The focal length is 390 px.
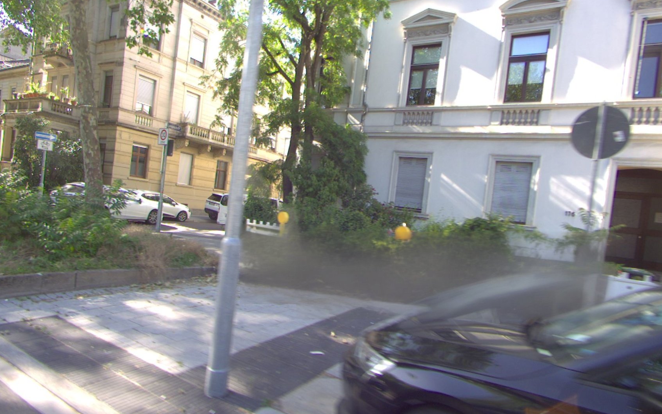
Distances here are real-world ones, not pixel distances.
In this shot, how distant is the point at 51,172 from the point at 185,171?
7.54 metres

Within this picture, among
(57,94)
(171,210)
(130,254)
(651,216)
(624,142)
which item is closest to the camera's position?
(624,142)

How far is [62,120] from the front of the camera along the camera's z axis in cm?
2339

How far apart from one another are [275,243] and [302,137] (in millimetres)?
6621

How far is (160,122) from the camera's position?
24824mm

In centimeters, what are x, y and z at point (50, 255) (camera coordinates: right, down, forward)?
(-408, 68, 564)

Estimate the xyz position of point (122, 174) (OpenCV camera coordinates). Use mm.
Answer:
(-12385, -1875, 23221)

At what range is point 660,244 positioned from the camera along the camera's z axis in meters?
12.0

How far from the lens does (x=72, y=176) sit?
21.3m

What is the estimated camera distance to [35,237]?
6080 mm

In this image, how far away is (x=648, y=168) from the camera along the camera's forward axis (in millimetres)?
10821

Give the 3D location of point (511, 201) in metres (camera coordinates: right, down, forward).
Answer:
(5.50, -0.16, 11.79)

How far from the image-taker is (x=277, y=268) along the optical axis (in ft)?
22.9

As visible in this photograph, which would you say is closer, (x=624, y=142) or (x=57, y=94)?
(x=624, y=142)

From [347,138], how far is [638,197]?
9.46 metres

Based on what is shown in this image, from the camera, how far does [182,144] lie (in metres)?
25.1

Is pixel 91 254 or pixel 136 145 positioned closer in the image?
pixel 91 254

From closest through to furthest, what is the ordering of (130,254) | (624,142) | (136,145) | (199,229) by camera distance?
(624,142) → (130,254) → (199,229) → (136,145)

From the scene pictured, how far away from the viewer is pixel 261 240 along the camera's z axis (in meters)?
7.38

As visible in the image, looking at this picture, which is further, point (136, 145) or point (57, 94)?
point (57, 94)

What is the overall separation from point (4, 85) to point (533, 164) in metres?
39.7

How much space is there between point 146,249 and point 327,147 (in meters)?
7.52

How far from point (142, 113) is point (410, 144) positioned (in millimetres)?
18262
